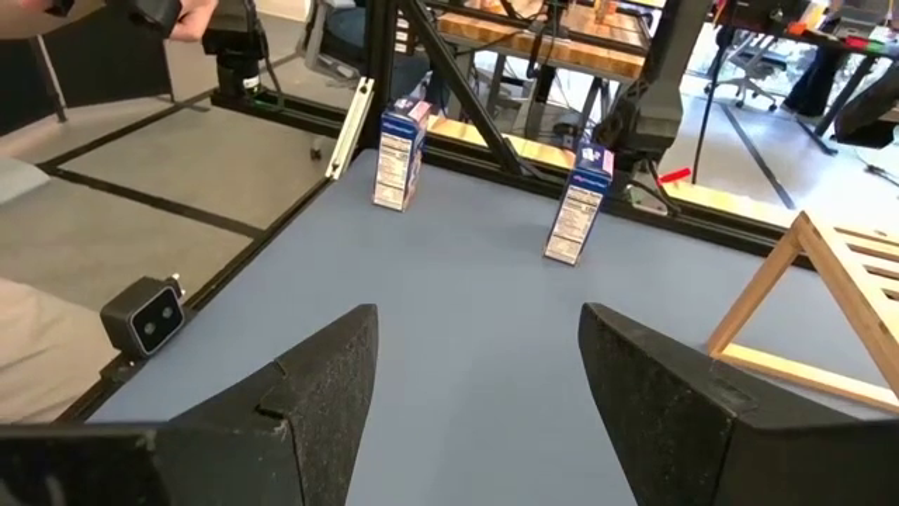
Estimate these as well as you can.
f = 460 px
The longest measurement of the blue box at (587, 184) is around 13.4 centimeters.
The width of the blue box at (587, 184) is 3.8 centimeters.
